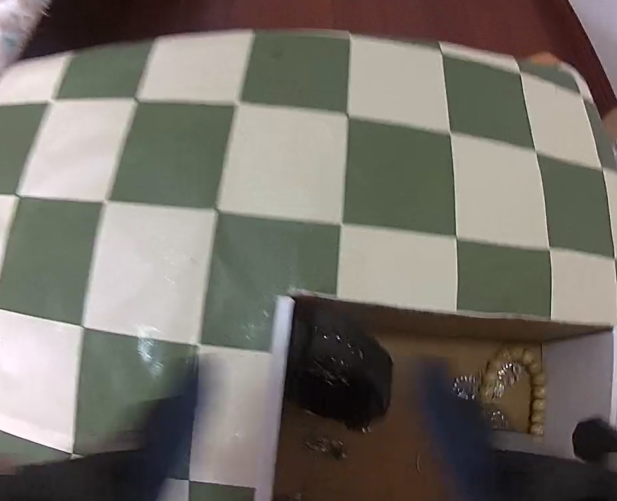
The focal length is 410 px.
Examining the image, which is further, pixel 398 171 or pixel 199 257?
pixel 398 171

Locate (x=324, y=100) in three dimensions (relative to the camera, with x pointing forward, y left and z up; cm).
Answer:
(26.6, -1.1, 10.2)

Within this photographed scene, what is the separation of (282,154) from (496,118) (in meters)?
0.165

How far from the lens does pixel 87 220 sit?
0.755ft

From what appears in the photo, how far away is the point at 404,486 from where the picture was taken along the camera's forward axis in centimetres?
20.4

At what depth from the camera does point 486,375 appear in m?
0.224

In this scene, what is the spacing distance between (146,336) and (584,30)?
1.273m

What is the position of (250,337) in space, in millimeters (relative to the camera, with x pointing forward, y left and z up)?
(221, 32, -48)

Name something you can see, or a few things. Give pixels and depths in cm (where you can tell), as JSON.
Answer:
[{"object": "beads", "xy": [516, 376], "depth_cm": 22.5}, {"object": "black band", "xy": [342, 369]}, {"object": "box", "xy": [443, 322], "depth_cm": 17.6}]

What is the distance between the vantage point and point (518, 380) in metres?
0.224

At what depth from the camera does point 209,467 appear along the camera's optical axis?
0.199 m

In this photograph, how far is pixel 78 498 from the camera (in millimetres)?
64

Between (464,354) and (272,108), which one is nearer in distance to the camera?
(464,354)

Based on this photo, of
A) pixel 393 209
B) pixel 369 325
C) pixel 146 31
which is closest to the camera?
pixel 369 325

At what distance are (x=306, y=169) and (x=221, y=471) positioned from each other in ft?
0.607

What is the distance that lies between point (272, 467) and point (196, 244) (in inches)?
5.34

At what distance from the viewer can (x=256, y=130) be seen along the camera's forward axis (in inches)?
10.06

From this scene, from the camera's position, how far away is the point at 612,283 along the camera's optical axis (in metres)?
0.251
